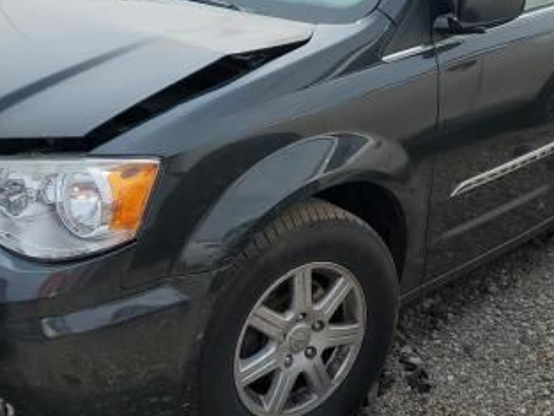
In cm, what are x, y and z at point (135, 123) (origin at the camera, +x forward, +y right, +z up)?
(221, -32, 19)

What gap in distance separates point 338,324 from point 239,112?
0.76 m

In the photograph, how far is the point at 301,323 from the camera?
2632mm

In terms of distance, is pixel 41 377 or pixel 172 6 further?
pixel 172 6

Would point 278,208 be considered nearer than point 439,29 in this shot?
Yes

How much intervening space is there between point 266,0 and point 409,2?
16.7 inches

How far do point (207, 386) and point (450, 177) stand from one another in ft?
3.45

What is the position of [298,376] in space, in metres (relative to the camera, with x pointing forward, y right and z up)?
(2.70, 0.06, -0.46)

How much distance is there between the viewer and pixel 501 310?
3705 millimetres

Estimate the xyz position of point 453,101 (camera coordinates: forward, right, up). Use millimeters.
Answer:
(2906, 529, 318)

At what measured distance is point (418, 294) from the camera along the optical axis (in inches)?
122

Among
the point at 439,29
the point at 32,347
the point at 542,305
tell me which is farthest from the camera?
the point at 542,305

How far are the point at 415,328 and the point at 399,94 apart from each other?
111 centimetres

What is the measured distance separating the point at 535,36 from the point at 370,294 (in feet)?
3.64

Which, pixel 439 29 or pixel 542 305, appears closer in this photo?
pixel 439 29

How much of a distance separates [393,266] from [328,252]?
31cm

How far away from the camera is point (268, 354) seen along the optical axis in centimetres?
259

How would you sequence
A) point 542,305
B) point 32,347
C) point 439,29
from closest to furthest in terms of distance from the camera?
point 32,347 → point 439,29 → point 542,305

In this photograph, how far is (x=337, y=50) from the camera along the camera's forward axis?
258 cm

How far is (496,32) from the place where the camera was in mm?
3060

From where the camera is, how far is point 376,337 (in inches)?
112

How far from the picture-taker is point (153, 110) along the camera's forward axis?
7.35ft

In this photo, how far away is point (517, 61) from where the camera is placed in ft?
10.3
